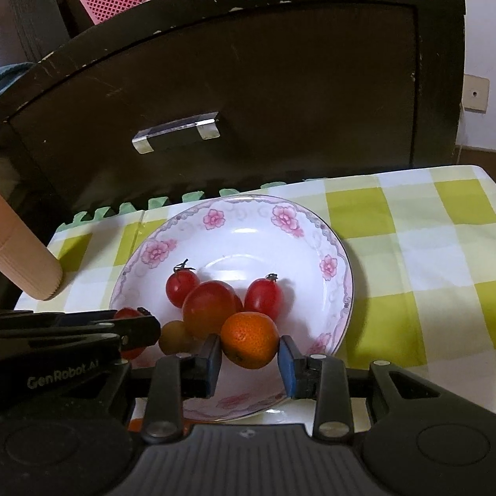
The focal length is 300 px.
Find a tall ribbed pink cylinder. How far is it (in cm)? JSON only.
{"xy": [22, 246], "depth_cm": 23.4}
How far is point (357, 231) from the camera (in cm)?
23.3
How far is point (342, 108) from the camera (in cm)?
21.7
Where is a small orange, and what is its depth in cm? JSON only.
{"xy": [249, 335], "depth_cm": 13.2}
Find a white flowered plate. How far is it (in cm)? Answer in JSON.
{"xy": [234, 239], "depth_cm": 25.1}
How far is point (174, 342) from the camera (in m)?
0.192
